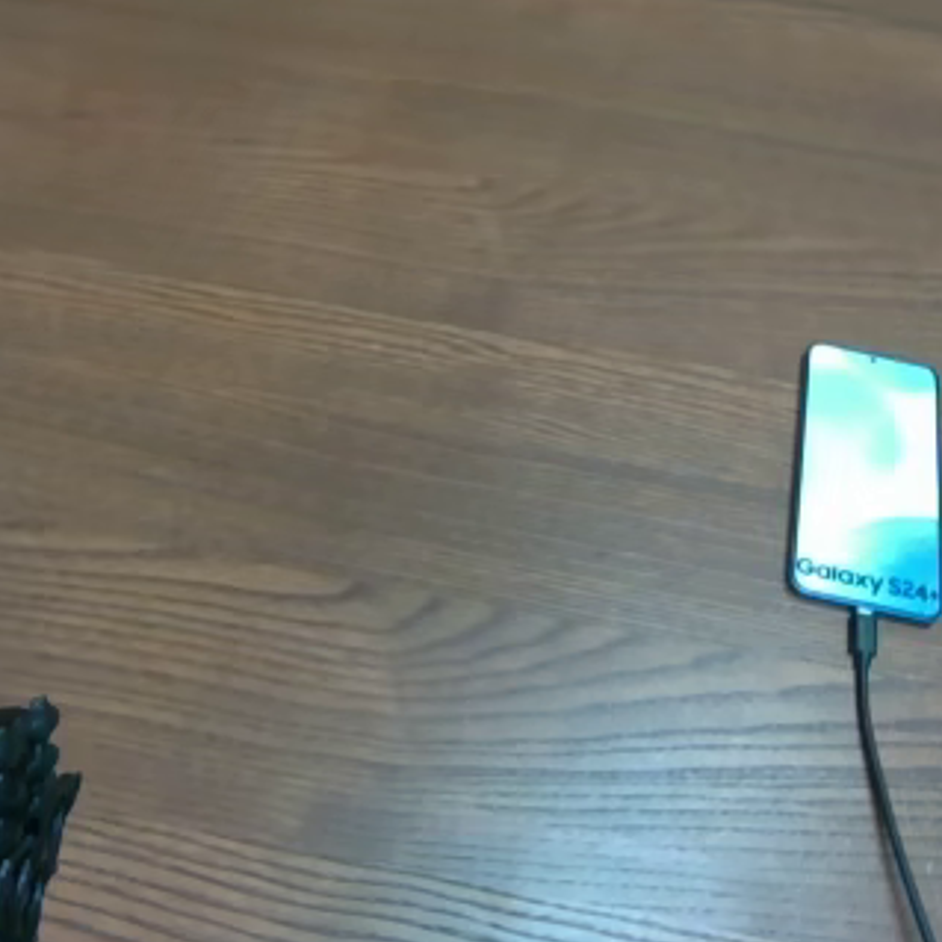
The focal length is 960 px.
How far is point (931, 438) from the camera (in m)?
0.517
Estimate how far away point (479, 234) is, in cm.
58.2
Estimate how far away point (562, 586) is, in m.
0.461
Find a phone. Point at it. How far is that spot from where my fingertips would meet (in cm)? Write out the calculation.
Where the fingertips would meet: at (510, 763), depth ≈ 9.5 cm
Phone: at (866, 485), depth ≈ 49.8 cm
Forward = object depth − fingertip depth = 49.8 − 9.5 = 40.3 cm
Right of the fingertips ≈ 18.1 cm
Down from the fingertips ≈ -0.2 cm
Distance = √(forward² + right² + down²) = √(40.3² + 18.1² + (-0.2)²) = 44.2 cm
